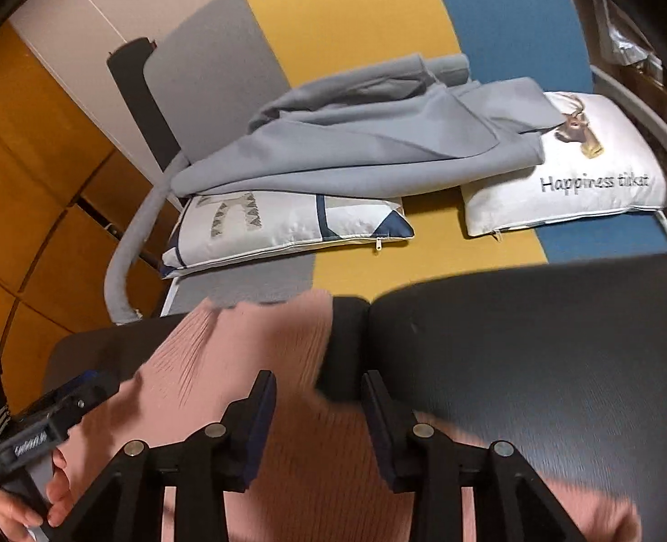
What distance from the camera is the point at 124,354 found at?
269 mm

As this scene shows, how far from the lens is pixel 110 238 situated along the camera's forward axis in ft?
2.75

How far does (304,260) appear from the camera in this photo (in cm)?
49.8

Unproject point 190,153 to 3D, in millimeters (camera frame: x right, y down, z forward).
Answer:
(-404, -352, 681)

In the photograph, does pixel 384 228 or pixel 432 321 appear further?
pixel 384 228

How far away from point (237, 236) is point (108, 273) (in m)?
0.33

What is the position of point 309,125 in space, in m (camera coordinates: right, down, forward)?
(-0.040, -0.258, 0.446)

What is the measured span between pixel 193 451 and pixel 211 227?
49.1cm

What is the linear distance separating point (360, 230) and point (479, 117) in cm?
27.3

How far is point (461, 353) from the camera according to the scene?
0.470 ft

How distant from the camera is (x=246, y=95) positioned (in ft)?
1.79

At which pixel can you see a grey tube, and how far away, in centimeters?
[129,248], 50.8 centimeters

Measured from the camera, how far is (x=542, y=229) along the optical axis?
358mm

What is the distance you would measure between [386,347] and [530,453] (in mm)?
110

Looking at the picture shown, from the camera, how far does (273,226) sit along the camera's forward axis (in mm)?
448

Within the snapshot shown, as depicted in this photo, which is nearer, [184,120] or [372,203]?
[372,203]

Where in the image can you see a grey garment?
(361, 144)

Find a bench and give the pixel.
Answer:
[361,35]

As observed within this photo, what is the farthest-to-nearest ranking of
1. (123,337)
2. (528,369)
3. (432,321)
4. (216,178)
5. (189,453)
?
(216,178)
(123,337)
(432,321)
(528,369)
(189,453)

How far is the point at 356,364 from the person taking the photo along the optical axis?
6.59 inches
